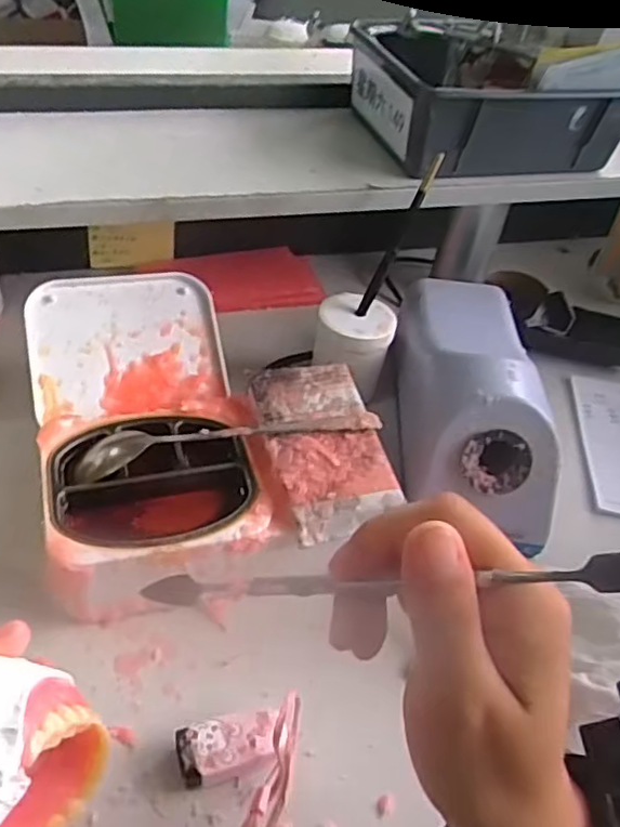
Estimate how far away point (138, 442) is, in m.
0.399
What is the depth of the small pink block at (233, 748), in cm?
32.4
